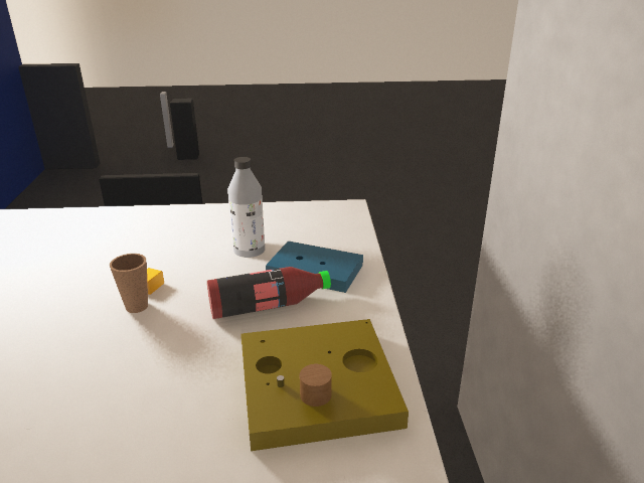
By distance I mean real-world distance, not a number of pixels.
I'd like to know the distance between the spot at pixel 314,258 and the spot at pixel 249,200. 16.0 centimetres
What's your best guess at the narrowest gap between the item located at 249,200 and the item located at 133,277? 19.6 centimetres
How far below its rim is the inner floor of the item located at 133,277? 8.2 centimetres
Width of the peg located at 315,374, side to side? 4.1 centimetres
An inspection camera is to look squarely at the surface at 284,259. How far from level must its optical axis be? 90 degrees
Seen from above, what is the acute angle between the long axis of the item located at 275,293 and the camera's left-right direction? 17 degrees
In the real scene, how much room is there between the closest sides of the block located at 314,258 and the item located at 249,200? 4.3 centimetres
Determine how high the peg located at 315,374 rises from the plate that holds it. 3.4 centimetres
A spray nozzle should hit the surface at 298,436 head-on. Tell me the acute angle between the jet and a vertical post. 90 degrees
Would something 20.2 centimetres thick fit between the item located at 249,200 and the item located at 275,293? no
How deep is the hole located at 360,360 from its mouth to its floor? 1.2 centimetres
